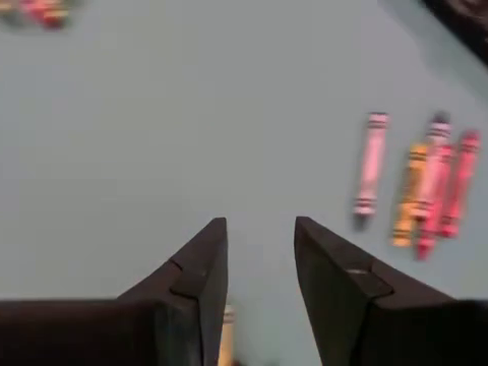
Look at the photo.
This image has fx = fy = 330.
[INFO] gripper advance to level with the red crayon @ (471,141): 0.152 meters
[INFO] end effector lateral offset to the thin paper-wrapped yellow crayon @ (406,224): right: 0.114 meters
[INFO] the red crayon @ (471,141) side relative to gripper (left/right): right
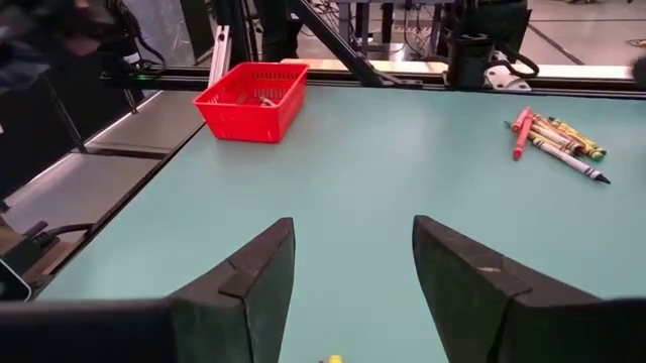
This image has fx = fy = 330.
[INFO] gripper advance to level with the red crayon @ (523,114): 0.346 meters
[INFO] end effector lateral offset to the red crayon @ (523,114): right: 0.256 meters
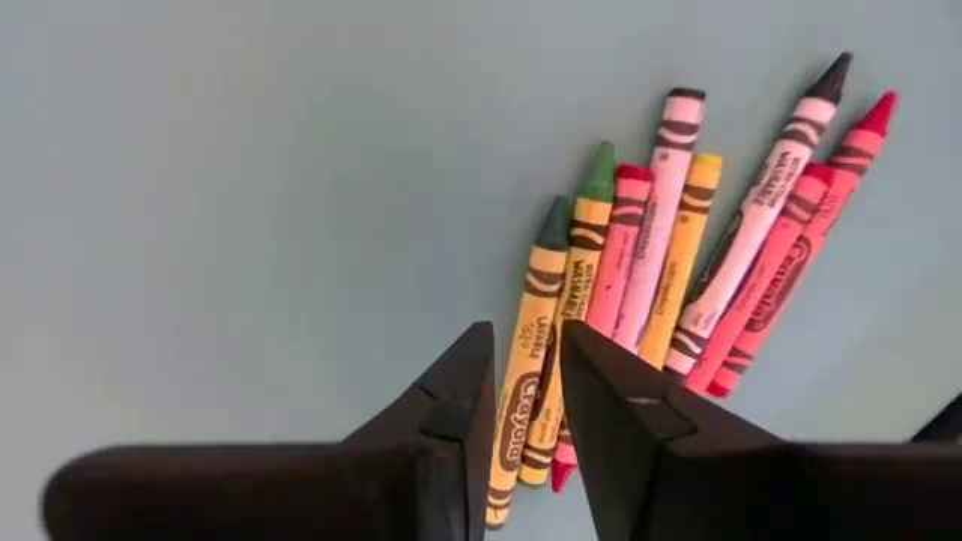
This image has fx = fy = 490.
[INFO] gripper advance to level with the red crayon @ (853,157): 0.034 meters
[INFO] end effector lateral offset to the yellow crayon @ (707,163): right: 0.045 meters
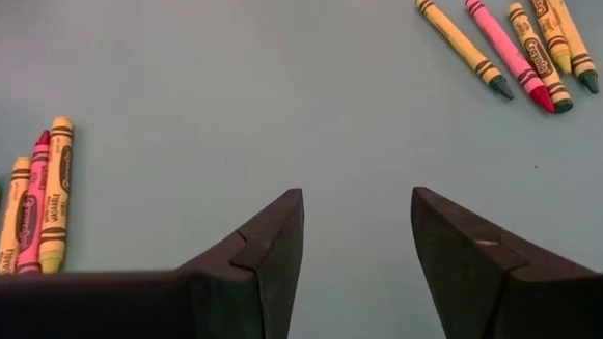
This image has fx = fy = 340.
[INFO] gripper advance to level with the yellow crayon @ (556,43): 0.099 meters
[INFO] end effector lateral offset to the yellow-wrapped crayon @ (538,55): right: 0.105 meters
